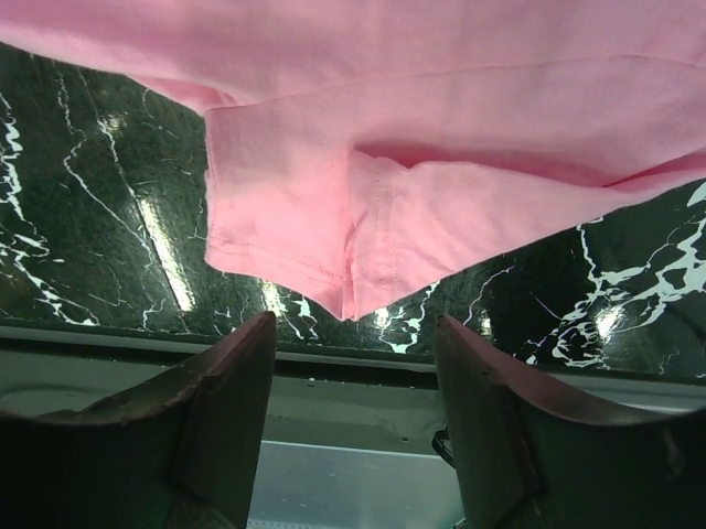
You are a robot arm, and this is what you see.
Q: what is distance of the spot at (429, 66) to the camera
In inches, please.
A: ~5.6 in
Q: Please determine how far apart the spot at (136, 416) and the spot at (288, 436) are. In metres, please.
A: ~0.350 m
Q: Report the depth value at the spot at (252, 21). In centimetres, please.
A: ~13.2 cm
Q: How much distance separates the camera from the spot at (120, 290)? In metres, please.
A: ~0.255 m
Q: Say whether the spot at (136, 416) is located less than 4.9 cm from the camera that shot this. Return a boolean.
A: false
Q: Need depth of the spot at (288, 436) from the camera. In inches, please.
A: ~15.4 in
